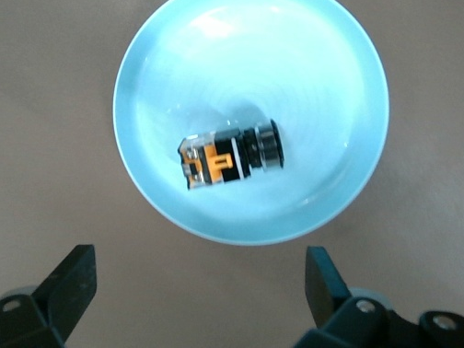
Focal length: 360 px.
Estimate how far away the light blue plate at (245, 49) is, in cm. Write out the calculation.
Actual size ≈ 18.5 cm
Edge pixels: (113, 109), (388, 109)
Apparent size = 388 − 113 = 275 px
Depth = focal length × actual size / apparent size = 360 × 18.5 / 275 = 24.2 cm
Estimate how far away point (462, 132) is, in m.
0.26
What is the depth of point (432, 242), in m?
0.28
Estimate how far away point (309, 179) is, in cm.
26.2
